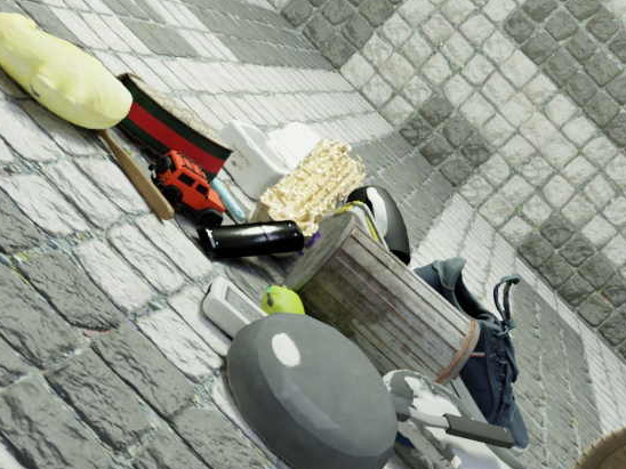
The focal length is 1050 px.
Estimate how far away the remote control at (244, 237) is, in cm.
115.6
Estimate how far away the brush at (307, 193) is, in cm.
134.4
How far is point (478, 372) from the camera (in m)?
1.29
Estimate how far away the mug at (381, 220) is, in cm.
130.9
